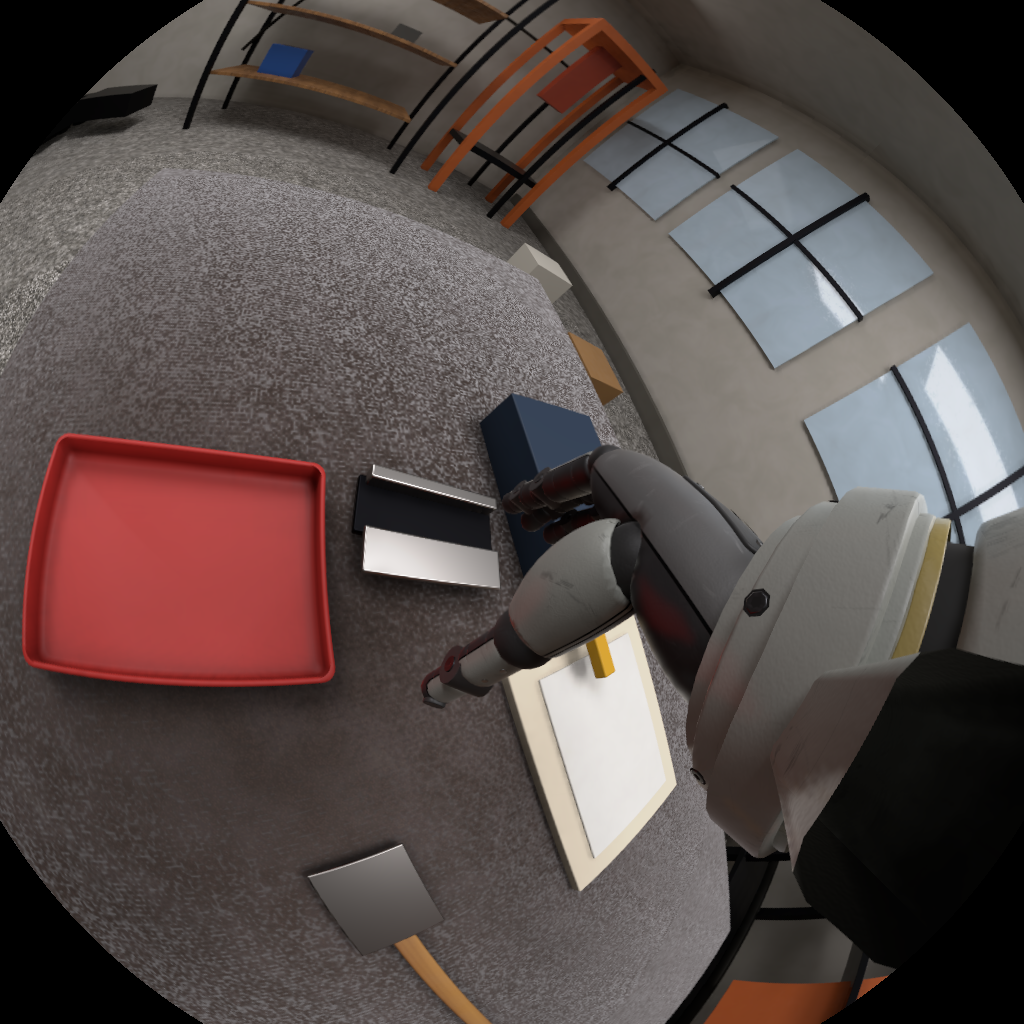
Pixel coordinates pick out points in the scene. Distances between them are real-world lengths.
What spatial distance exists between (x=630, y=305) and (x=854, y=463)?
2676mm

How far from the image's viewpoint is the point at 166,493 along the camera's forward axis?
16.3 centimetres

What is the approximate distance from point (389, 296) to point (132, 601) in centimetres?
42.5

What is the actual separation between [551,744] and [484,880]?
0.475 feet

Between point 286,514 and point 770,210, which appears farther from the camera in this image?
point 770,210

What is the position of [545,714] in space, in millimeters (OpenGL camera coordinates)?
(30, -181, -287)

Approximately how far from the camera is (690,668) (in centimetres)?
5.2

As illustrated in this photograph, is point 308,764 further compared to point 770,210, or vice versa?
point 770,210

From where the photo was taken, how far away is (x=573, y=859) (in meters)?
0.23

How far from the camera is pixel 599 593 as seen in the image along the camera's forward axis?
0.245ft

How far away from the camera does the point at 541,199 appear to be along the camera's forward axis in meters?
4.04

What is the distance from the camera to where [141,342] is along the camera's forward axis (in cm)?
16.4

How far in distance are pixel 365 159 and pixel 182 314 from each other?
4.15 metres

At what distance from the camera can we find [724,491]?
2722 millimetres

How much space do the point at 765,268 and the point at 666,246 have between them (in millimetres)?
1143

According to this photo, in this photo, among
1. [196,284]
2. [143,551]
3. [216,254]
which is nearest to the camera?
[143,551]

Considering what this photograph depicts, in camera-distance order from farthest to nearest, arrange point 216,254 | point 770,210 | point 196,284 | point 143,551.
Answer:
point 770,210, point 216,254, point 196,284, point 143,551

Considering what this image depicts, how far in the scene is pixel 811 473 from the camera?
2.14 m

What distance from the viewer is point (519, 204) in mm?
3150

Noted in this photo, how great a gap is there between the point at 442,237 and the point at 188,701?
2.522 feet

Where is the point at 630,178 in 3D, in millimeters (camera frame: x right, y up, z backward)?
(1466, 4127, -2924)

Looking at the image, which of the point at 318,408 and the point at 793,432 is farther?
the point at 793,432

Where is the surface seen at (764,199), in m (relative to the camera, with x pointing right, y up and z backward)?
(2.449, 3.032, -1.911)
